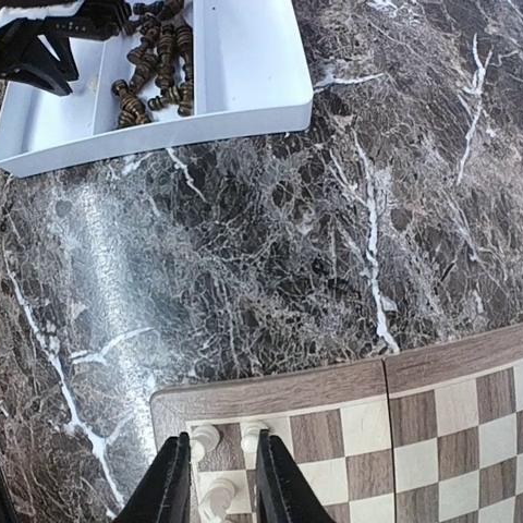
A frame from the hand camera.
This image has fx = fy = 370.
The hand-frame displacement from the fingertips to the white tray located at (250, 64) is 2cm to the right, 11cm up and 26cm forward.
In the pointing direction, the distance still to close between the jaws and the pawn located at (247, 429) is 8cm.
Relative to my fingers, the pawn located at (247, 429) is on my right.
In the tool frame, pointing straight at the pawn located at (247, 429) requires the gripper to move down.
